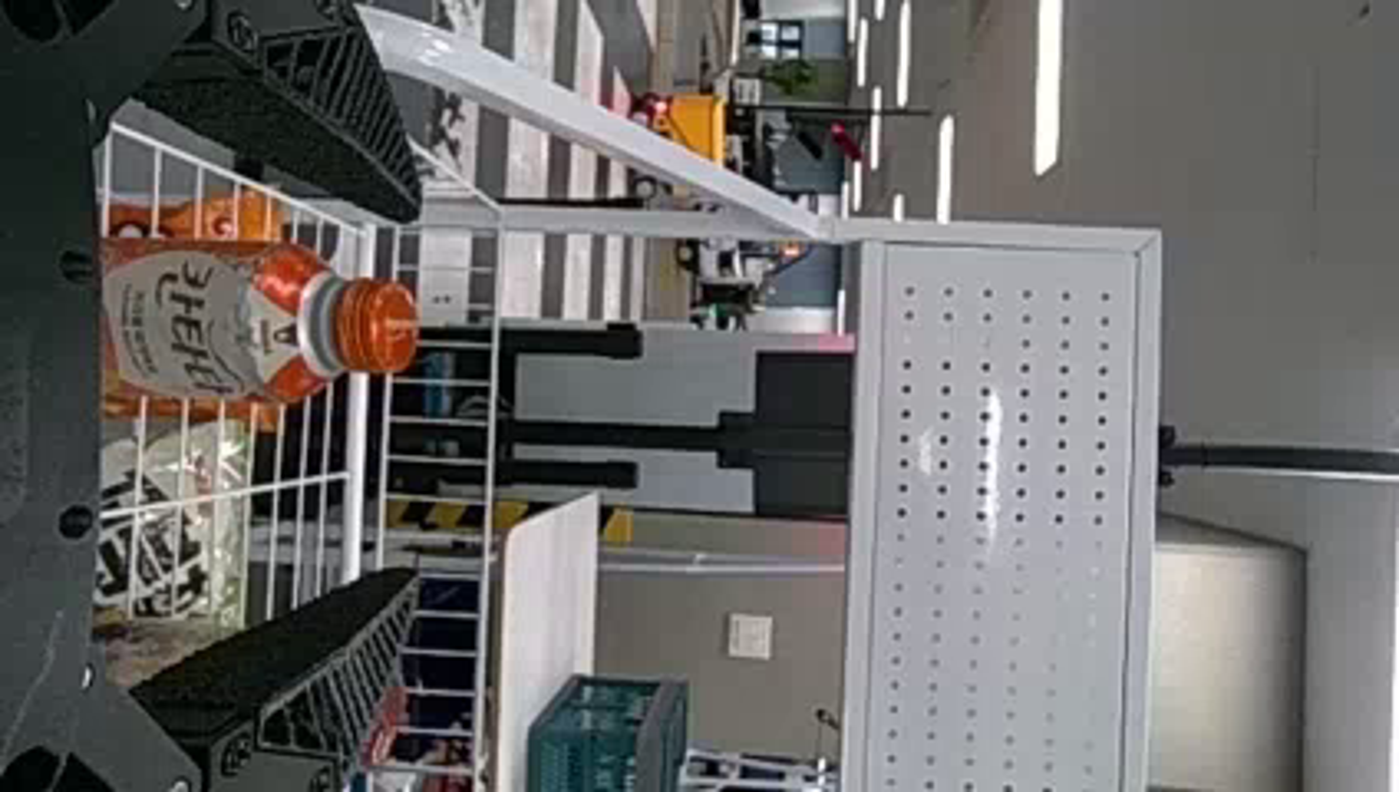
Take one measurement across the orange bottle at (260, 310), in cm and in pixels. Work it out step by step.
Real span ≈ 6.0 cm
Opposite edges: (260, 245), (260, 400)
Span in the image = 400 - 245 = 155 px
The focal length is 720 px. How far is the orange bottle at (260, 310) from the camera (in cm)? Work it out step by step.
Distance = focal length * real span / span in the image = 720 * 6.0 / 155 = 27.9 cm
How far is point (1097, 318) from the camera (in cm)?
45.4
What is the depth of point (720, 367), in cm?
221.5
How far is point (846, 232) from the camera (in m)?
0.467
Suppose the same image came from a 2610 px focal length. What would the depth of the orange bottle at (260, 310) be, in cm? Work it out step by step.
Distance = focal length * real span / span in the image = 2610 * 6.0 / 155 = 101.0 cm
